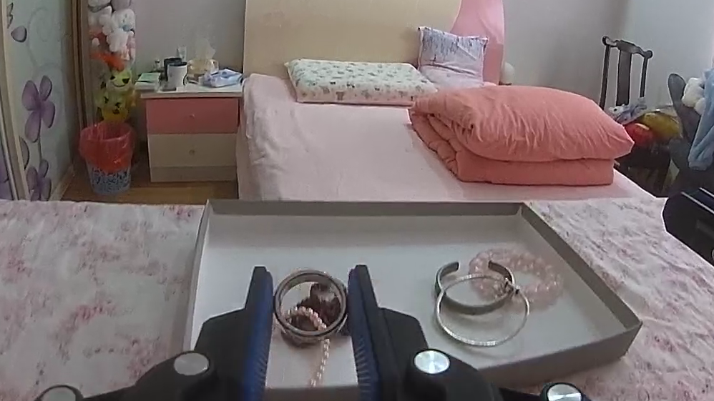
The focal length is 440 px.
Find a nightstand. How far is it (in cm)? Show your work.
Location: (191, 124)
Endpoints: (191, 83), (193, 181)
Span in the image = sqrt((193 - 191)**2 + (181 - 83)**2) = 98 px
Real span ~ 46.0 cm
Distance = focal length * real span / span in the image = 440 * 46.0 / 98 = 206.5 cm
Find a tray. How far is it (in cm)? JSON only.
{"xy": [589, 327], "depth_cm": 29.4}
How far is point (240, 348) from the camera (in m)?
0.086
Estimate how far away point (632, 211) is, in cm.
50.1
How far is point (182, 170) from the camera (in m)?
2.017
